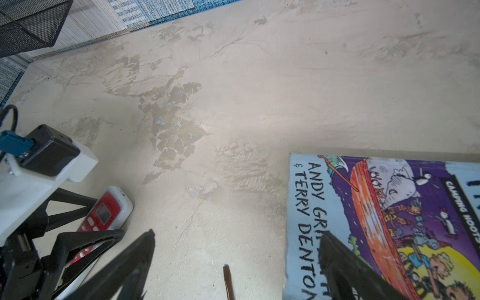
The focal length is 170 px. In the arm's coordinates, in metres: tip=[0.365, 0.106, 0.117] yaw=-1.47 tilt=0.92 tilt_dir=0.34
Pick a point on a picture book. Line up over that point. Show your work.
Picture book: at (389, 207)
Going straight down, the gripper lands at: (263, 236)
Error right in the image: about 0.113 m
Error up in the image: about 0.022 m
Image right, in the arm's axes = (cos(yaw), sin(yaw)) = (cos(-1.47), sin(-1.47)) = (0.101, -0.995)
Image up, in the arm's axes = (-sin(yaw), cos(yaw)) = (0.995, 0.101)
Move = error right * image right + error up * image up = 0.113 * (0.101, -0.995) + 0.022 * (0.995, 0.101) = (0.033, -0.110) m
Goal = tip + move = (0.365, 0.106) + (0.033, -0.110) = (0.398, -0.004) m
Distance to move = sqrt(0.033^2 + (-0.110)^2) = 0.115 m
Lined up before moving (within 0.02 m)? 0.115 >= 0.02, so no
